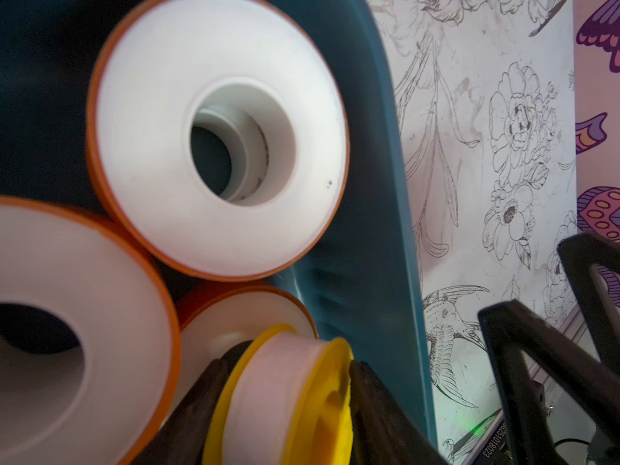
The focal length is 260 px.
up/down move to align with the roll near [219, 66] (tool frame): 9.2 cm up
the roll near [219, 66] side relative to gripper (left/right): left
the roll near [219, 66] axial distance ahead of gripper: 1.8 cm
